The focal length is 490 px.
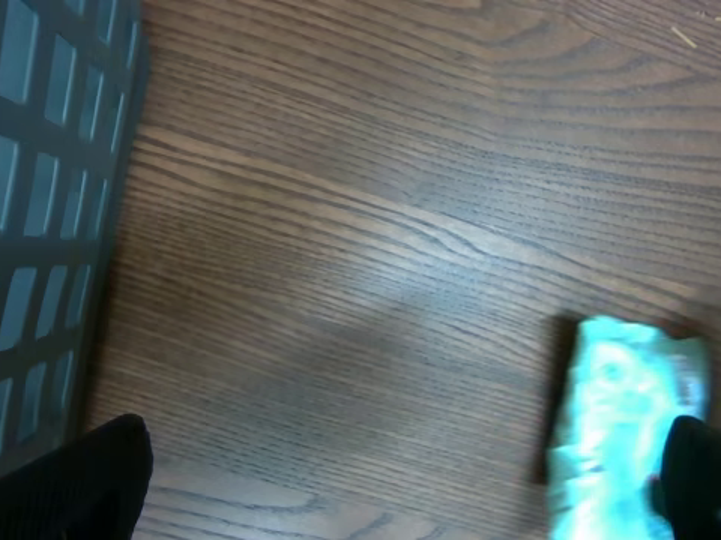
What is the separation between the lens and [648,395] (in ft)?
0.773

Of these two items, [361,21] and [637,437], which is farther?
[361,21]

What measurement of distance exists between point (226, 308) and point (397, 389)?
10.1cm

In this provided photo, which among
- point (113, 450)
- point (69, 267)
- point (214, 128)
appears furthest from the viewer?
point (214, 128)

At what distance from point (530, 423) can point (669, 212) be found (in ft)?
0.475

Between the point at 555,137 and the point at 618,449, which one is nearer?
the point at 618,449

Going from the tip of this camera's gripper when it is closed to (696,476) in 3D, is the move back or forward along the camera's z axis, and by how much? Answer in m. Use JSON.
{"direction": "back", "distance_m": 0.018}

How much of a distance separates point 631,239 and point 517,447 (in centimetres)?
13.5

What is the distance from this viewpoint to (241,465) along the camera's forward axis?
264 mm

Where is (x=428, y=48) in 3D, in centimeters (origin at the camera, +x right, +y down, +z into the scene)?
(3.8, -12.1, 26.4)

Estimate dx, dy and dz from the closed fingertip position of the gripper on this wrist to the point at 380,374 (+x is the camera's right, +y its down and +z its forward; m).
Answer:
(0.005, 0.022, 0.169)

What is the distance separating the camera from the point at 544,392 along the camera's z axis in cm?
26.5

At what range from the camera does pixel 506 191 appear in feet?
0.868

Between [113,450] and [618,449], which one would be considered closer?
[113,450]

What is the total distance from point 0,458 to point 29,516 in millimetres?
154

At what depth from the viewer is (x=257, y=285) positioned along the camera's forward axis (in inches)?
10.37

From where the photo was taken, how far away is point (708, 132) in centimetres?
26.6

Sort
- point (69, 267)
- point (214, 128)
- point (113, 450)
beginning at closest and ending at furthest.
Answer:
point (113, 450) < point (69, 267) < point (214, 128)

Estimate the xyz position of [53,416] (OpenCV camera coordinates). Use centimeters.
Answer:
(-13.8, 6.6, 22.9)

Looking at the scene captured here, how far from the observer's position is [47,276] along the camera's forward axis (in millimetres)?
199

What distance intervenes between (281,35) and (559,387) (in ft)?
0.804

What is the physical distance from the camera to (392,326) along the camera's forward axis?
26.4 cm

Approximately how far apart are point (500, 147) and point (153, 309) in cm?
20.5

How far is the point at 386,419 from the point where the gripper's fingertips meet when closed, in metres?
0.176

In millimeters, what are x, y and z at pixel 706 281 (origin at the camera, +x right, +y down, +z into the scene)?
(201, 7, 266)

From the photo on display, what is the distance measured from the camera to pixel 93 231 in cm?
23.6

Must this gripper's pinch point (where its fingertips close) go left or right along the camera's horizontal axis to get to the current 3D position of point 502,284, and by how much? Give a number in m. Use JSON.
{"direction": "right", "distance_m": 0.072}
